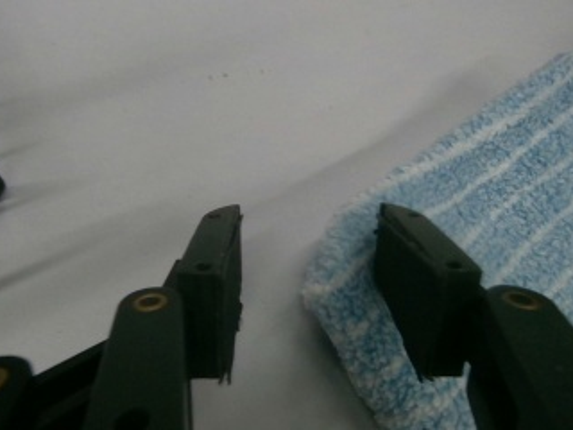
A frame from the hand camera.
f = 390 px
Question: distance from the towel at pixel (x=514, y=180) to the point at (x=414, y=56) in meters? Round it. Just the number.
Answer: 0.08

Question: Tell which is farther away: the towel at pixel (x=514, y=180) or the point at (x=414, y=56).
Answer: point at (x=414, y=56)

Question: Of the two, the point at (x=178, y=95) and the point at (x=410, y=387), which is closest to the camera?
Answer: point at (x=410, y=387)

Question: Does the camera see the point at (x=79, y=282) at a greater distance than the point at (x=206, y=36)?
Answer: No

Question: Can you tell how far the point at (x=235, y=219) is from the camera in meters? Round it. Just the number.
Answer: 0.09

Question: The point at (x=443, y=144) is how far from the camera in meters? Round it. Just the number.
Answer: 0.13

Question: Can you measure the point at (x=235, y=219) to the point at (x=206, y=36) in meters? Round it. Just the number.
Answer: 0.10

